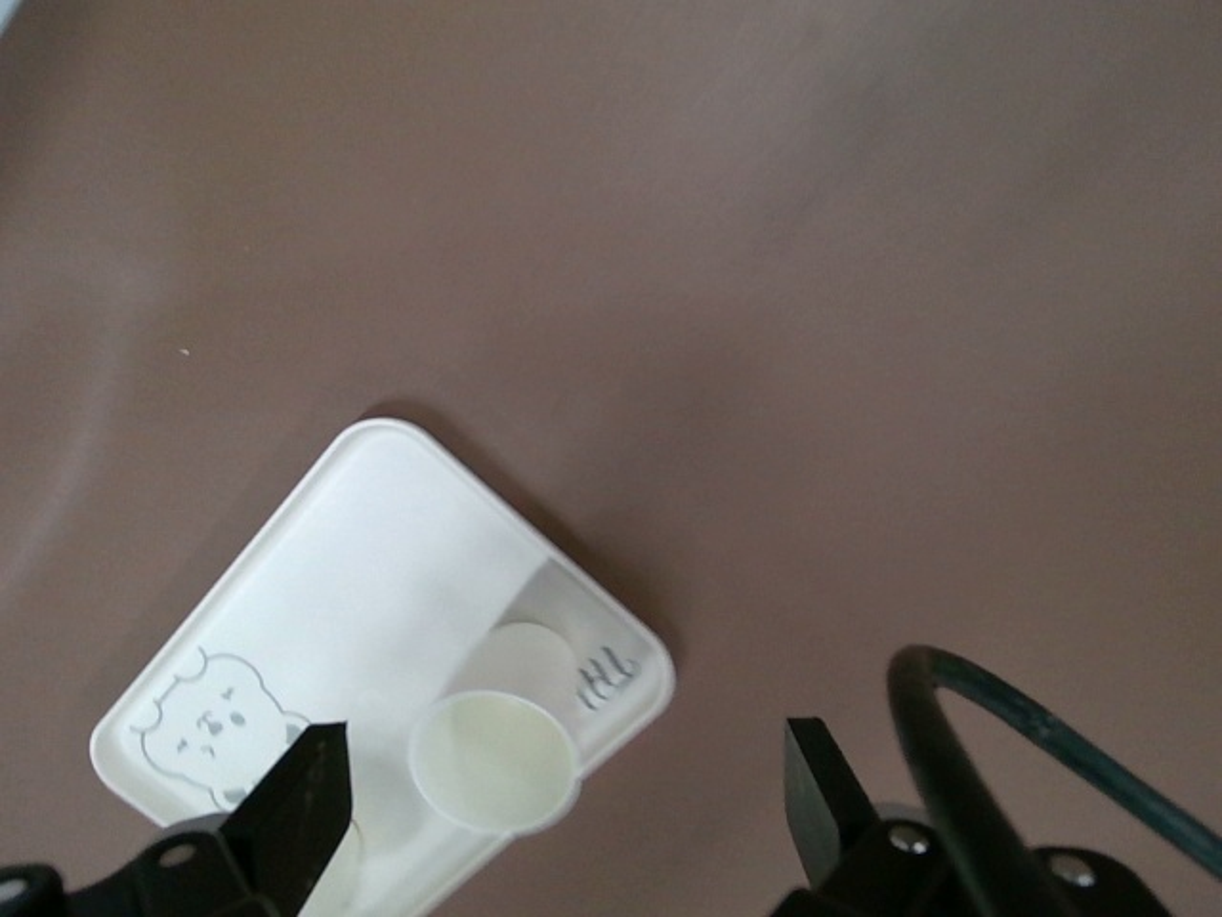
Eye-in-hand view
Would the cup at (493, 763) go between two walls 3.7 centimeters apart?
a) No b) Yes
a
